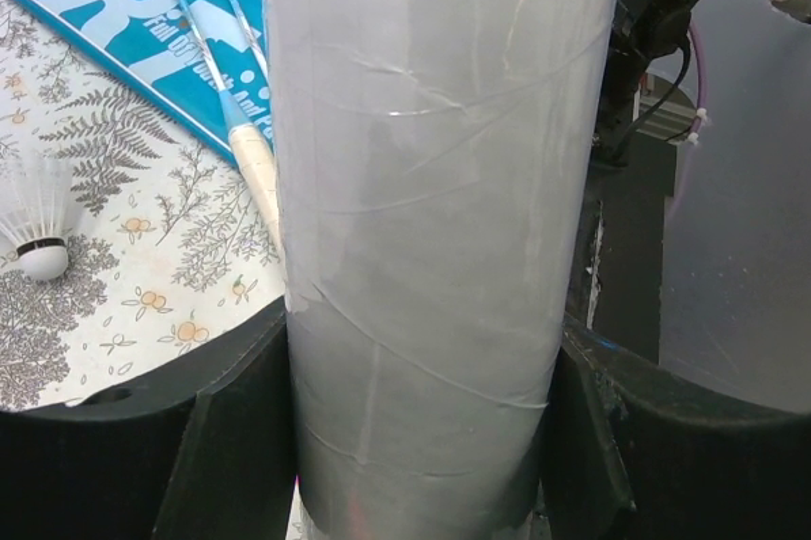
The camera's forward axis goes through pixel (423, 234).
Provide the 3D position vector of the white shuttlecock in the camera's frame, axes x right, y up, z backward, in mm. (-280, 37, -379)
how far away is the white tube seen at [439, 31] from the gripper's fingertips in x, y and z? use mm and camera axes x right, y up, z backward, measuring from the fingertips. (3, 44, 82)
